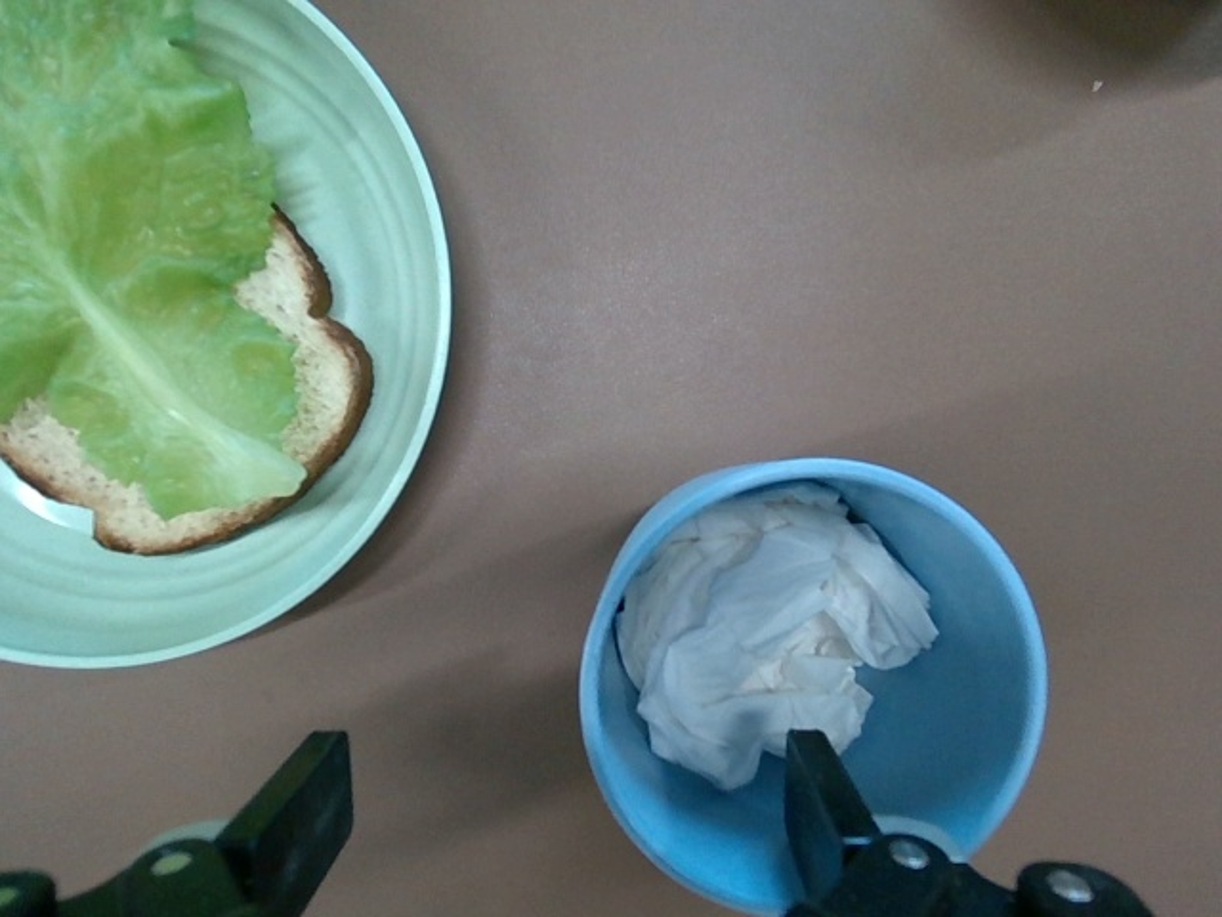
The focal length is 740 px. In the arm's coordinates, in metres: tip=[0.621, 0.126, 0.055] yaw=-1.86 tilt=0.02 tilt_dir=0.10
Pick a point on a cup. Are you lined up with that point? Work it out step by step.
Cup: at (940, 759)
Spot straight below the gripper: (585, 654)
Error right in the picture ≈ 0.075 m
Error up in the picture ≈ 0.005 m (measured in the arm's xy plane; from this camera angle, the point appears below the landing spot)
Picture right, in the arm's axes = (cos(yaw), sin(yaw)) = (cos(-1.86), sin(-1.86)) = (-0.285, -0.958)
Picture up, in the arm's axes = (-sin(yaw), cos(yaw)) = (0.958, -0.285)
Move = error right · picture right + error up · picture up = 0.075 · (-0.285, -0.958) + 0.005 · (0.958, -0.285) = (-0.017, -0.073) m
New position = tip + move = (0.621, 0.126) + (-0.017, -0.073) = (0.604, 0.053) m
Distance to move = √((-0.017)² + (-0.073)²) = 0.075 m
Lined up (within 0.02 m)? 0.075 ≥ 0.02, so no
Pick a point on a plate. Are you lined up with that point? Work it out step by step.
Plate: at (83, 606)
Spot straight below the gripper: (585, 654)
Error right in the picture ≈ -0.142 m
Error up in the picture ≈ 0.021 m
Picture right, in the arm's axes = (cos(yaw), sin(yaw)) = (cos(-1.86), sin(-1.86)) = (-0.285, -0.958)
Picture up, in the arm's axes = (-sin(yaw), cos(yaw)) = (0.958, -0.285)
Move = error right · picture right + error up · picture up = -0.142 · (-0.285, -0.958) + 0.021 · (0.958, -0.285) = (0.061, 0.130) m
New position = tip + move = (0.621, 0.126) + (0.061, 0.130) = (0.682, 0.256) m
Distance to move = √(0.061² + 0.130²) = 0.144 m
Lined up (within 0.02 m)? 0.144 ≥ 0.02, so no
